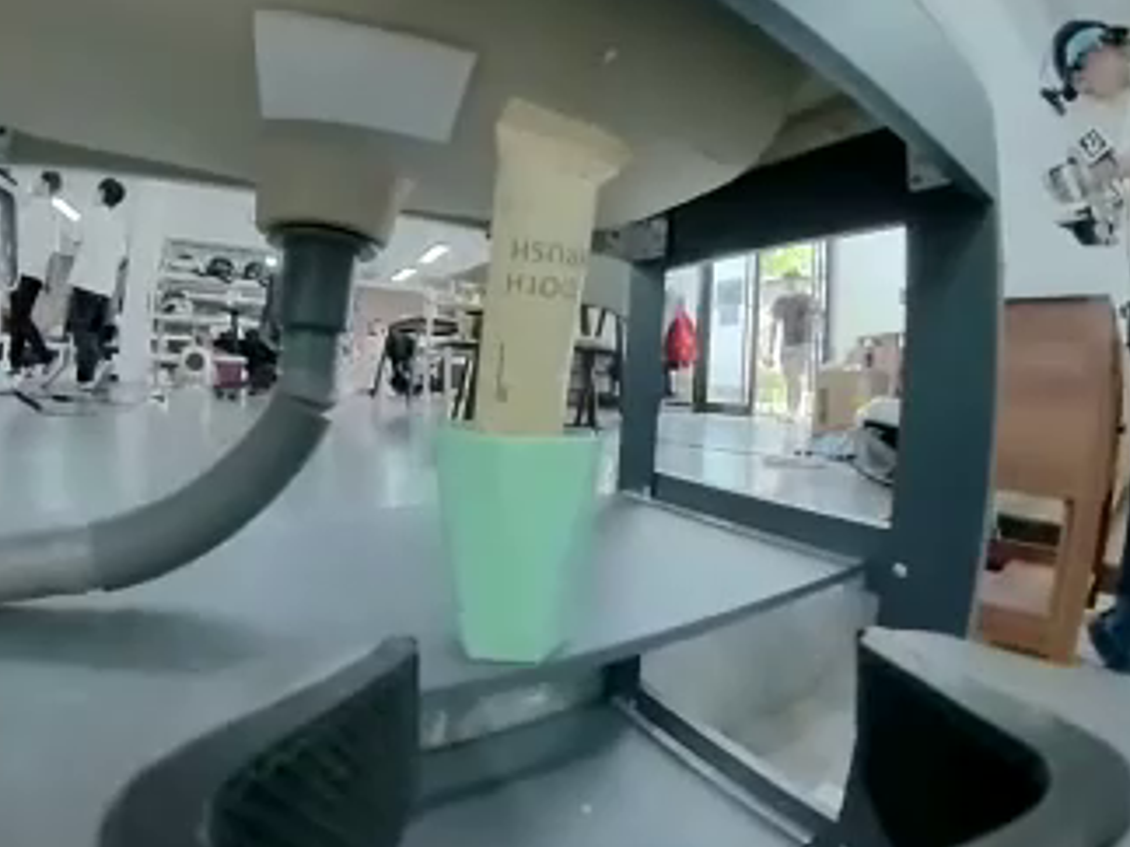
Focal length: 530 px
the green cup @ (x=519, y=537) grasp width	5.6 centimetres
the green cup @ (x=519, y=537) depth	18.8 centimetres
